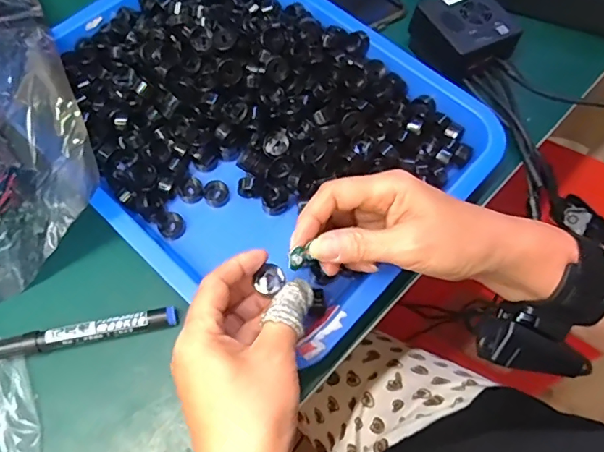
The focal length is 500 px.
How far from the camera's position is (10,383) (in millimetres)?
347

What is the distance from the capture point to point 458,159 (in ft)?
1.443

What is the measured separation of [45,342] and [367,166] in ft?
0.907

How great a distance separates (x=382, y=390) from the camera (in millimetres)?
540

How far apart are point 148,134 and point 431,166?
0.791 feet

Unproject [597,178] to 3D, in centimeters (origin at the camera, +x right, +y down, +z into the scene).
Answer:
(42.5, -6.9, 73.0)

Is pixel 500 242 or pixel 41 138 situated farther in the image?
pixel 41 138

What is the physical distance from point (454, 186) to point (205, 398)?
0.960 ft

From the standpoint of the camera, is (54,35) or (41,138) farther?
(54,35)

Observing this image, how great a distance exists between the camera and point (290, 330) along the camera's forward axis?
0.286m

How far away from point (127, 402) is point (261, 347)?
0.479ft

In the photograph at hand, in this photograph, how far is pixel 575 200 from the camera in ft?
2.381

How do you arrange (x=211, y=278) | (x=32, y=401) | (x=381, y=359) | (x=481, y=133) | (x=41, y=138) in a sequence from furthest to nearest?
(x=381, y=359), (x=481, y=133), (x=41, y=138), (x=32, y=401), (x=211, y=278)

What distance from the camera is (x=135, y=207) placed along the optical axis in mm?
396

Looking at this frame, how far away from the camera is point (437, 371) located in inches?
21.54

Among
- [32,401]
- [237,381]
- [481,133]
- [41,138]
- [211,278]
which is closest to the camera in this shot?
[237,381]

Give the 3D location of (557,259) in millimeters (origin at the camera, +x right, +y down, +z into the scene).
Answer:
(160, 21, 319)

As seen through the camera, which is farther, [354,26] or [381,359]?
[381,359]

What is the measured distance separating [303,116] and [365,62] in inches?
4.31

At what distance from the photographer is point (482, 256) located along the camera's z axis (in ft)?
1.003

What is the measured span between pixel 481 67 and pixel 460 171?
0.396 ft

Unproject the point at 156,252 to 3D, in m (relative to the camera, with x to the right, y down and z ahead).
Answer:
(-0.109, 0.019, 0.366)

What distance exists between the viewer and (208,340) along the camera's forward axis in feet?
0.860
